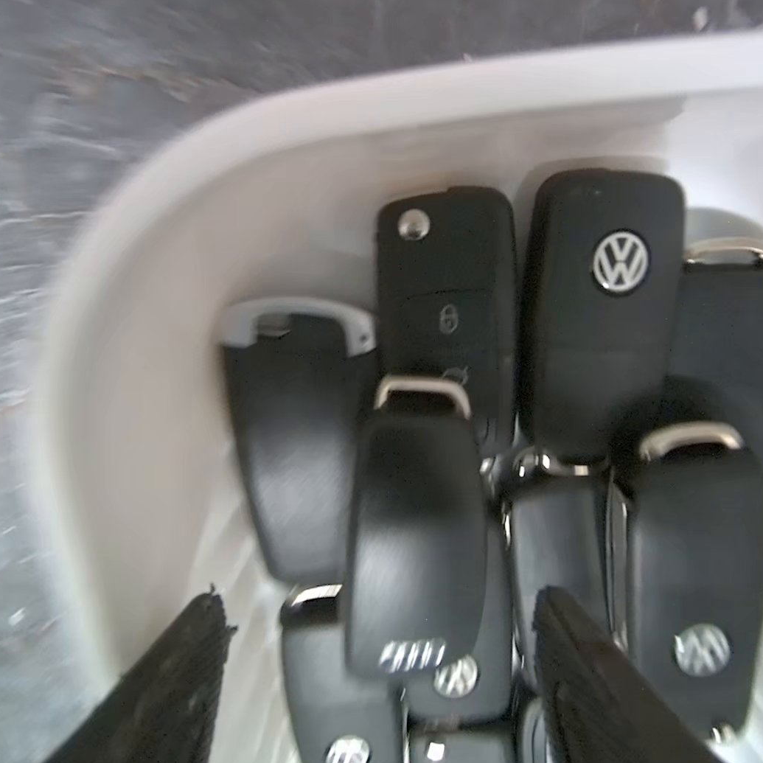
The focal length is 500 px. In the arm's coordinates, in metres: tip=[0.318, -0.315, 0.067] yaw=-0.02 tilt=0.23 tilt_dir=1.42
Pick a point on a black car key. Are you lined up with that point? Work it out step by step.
Black car key: pixel (410, 536)
Where the gripper would land: (377, 572)
Gap right in the image ≈ 0.008 m
Gap up in the image ≈ 0.008 m
Image right, in the arm's axes = (cos(yaw), sin(yaw)) = (cos(-0.02), sin(-0.02)) = (1.000, -0.020)
Image up, in the arm's axes = (-sin(yaw), cos(yaw)) = (0.020, 1.000)
Move = gap right · image right + gap up · image up = 0.008 · (1.000, -0.020) + 0.008 · (0.020, 1.000) = (0.008, 0.008) m
Goal = tip + move = (0.318, -0.315) + (0.008, 0.008) = (0.326, -0.307) m
Distance to move = √(0.008² + 0.008²) = 0.011 m
Lined up (within 0.02 m)? 0.011 < 0.02, so yes
